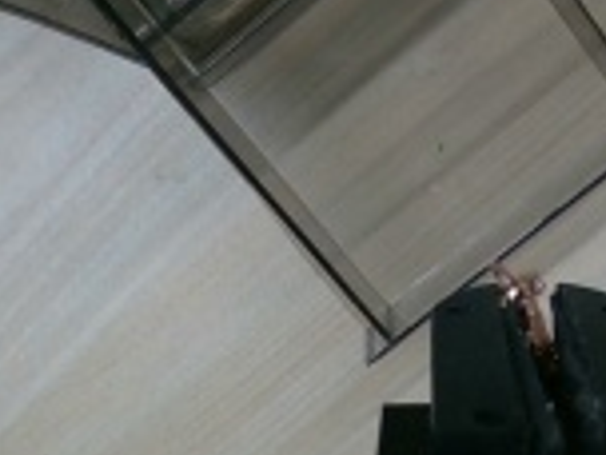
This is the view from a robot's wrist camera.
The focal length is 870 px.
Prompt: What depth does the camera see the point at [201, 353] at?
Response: About 234 mm

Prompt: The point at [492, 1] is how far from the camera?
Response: About 221 mm

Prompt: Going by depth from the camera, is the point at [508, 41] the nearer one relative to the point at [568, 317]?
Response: No

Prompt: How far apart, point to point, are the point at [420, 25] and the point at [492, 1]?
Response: About 19 mm

